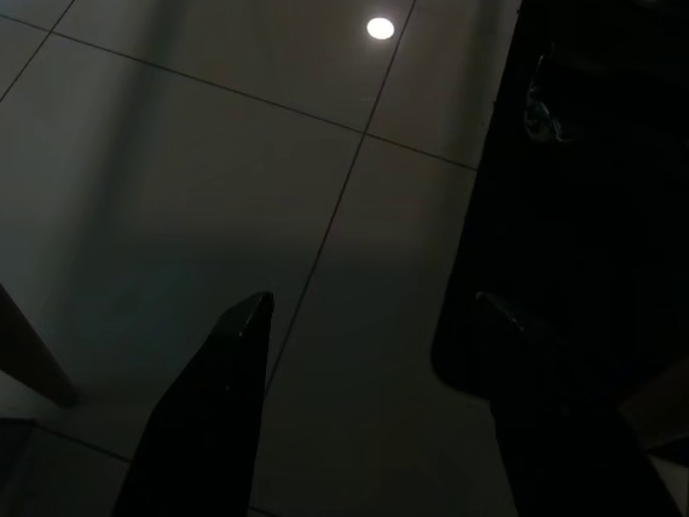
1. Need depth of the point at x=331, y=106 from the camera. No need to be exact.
About 35in.
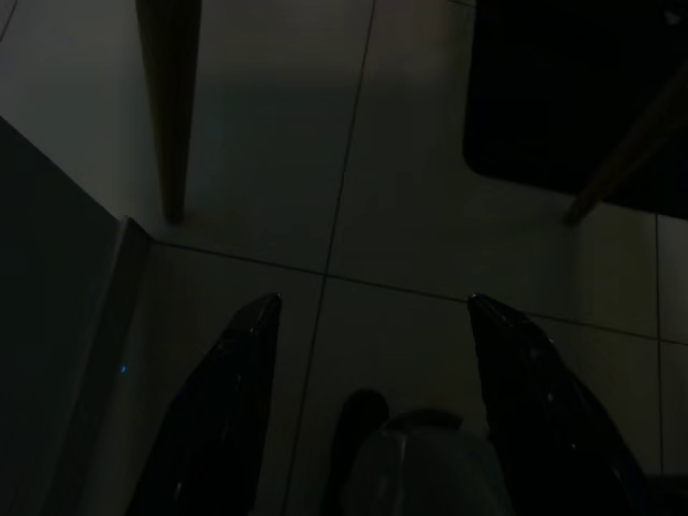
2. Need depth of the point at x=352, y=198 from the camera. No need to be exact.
About 31in.
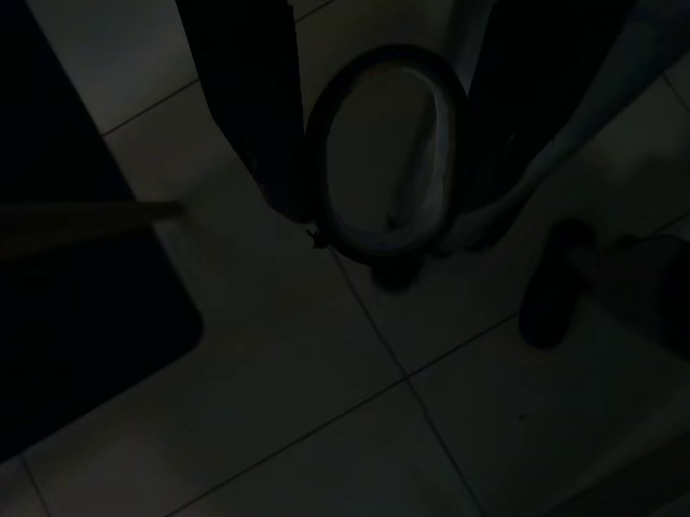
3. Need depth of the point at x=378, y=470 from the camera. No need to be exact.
About 27in.
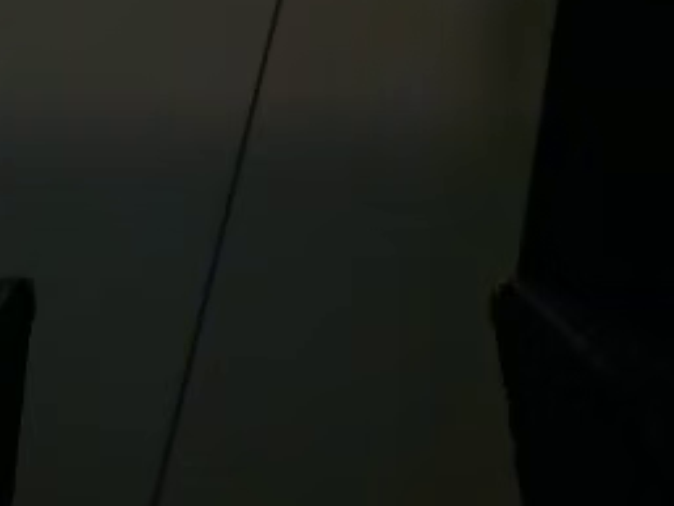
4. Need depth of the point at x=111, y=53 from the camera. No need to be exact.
About 32in.
